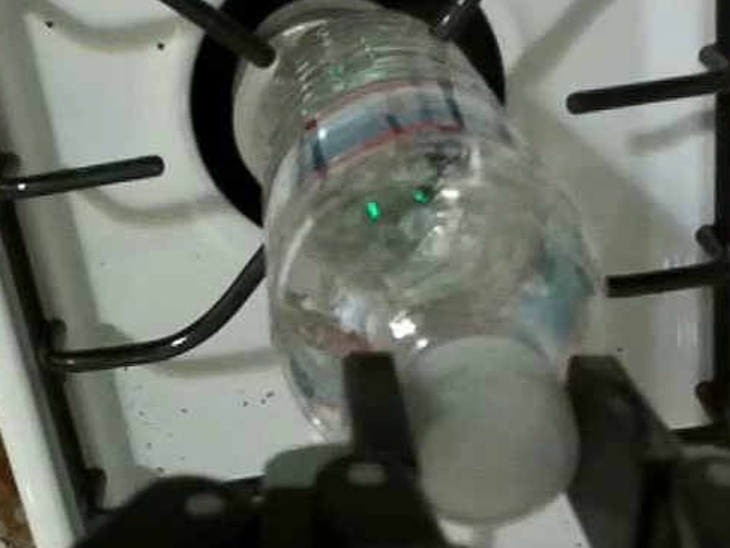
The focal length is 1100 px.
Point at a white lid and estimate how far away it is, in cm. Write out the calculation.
Position in the image: (485, 398)
Edges: (473, 336), (512, 518)
Size in the image = √((512 − 473)² + (518 − 336)²) = 186 px
Real size ≈ 2.8 cm
Distance from the camera = focal length × real size ÷ size in the image = 1100 × 2.8 ÷ 186 = 16.6 cm
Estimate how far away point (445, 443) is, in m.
0.160
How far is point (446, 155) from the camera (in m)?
0.203
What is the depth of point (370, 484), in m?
0.124
